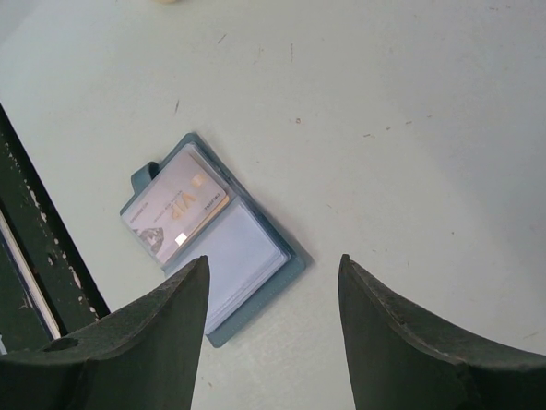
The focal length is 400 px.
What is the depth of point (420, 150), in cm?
29.3
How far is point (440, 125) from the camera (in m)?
0.29
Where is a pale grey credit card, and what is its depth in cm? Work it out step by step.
Position in the image: (182, 200)
Opposite edges: (151, 183), (197, 231)
Size in pixels = sqrt((197 - 151)^2 + (231 - 183)^2) = 66 px
True size ≈ 5.9 cm
Depth = focal length * true size / size in pixels = 400 * 5.9 / 66 = 35.8 cm
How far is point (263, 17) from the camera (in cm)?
33.6
